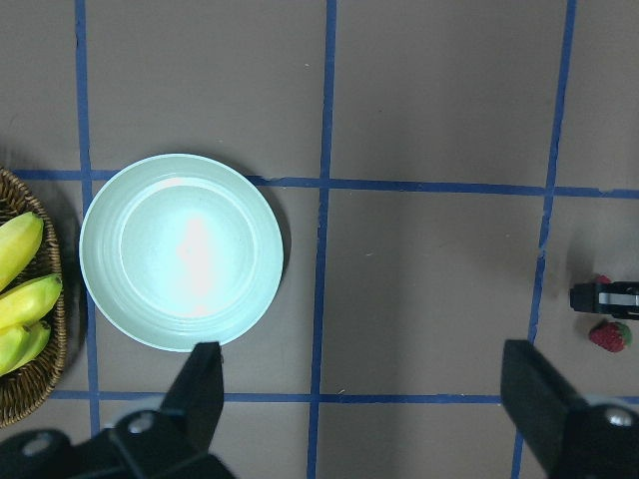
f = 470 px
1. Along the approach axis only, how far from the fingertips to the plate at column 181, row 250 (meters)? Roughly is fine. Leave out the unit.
0.31
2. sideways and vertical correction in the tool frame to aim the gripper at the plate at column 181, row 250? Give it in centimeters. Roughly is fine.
17 to the left; 4 down
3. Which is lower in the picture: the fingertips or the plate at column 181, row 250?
the fingertips
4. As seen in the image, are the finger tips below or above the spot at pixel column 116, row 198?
below
